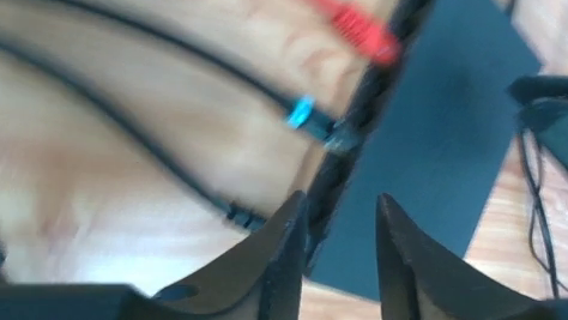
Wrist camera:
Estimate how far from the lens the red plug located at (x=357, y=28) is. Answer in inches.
7.4

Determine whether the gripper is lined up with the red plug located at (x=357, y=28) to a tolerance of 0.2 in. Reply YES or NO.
NO

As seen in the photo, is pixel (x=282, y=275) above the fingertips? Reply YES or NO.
NO

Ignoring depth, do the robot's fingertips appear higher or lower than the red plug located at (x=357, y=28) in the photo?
lower

